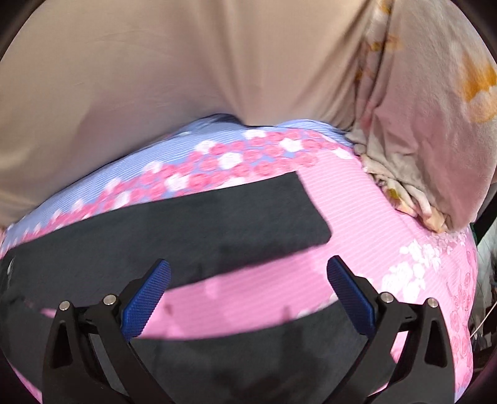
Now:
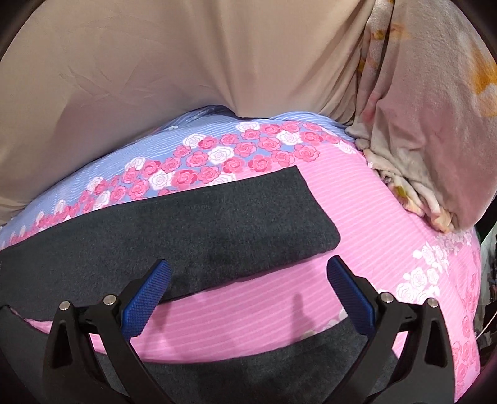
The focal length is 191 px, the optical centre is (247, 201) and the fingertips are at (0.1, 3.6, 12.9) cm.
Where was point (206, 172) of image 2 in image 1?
[217, 176]
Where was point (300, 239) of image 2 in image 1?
[297, 233]
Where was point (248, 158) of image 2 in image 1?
[254, 164]
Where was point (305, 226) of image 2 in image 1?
[301, 222]
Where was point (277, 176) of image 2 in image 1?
[279, 180]
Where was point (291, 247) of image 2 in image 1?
[288, 240]
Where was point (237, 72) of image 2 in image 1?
[244, 85]
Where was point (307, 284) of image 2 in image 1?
[303, 272]
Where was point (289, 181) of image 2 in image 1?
[290, 184]
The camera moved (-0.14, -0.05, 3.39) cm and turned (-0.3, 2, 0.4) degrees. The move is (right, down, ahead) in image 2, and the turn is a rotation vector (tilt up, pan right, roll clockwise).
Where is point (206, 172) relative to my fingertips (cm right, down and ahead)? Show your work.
Same point in image 1: (217, 176)
Lens distortion: small
With the camera's turn undone = (217, 176) rotated by (0.3, -2, -0.4) degrees = (210, 175)
Shift in x = 210 - 206 = 4 px, too small to triangulate
Depth ≈ 24.2 cm
Right of the camera ≈ -5.3 cm
Down from the camera ≈ -3.8 cm
Offset = (right, down, depth) - fingertips = (-5.3, -3.8, 24.2) - (0.1, 3.6, 12.9) = (-5.4, -7.4, 11.3) cm
Between the fingers? no
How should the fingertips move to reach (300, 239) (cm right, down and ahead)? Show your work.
Same point in image 1: (297, 233)
Lens distortion: small
With the camera's turn undone = (297, 233) rotated by (0.3, -2, -0.4) degrees = (290, 231)
Shift in x = 290 - 300 = -10 px
Pixels from centre = 290 - 247 = 43 px
Depth = (focal length · move right - pixels from centre · move ahead) / shift = (191 · (-0.14) - 43 · 3.39) / (-10) = (-26.74 - 145.77) / (-10) = -172.51 / (-10) = 17.3 cm
Right of the camera ≈ 5.0 cm
Down from the camera ≈ 3.5 cm
Offset = (right, down, depth) - fingertips = (5.0, 3.5, 17.3) - (0.1, 3.6, 12.9) = (4.9, -0.1, 4.4) cm
Between the fingers? no
